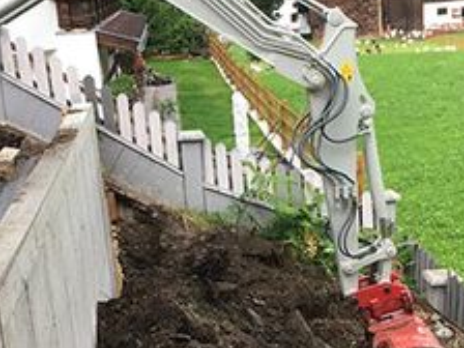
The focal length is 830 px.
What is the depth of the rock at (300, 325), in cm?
754.9
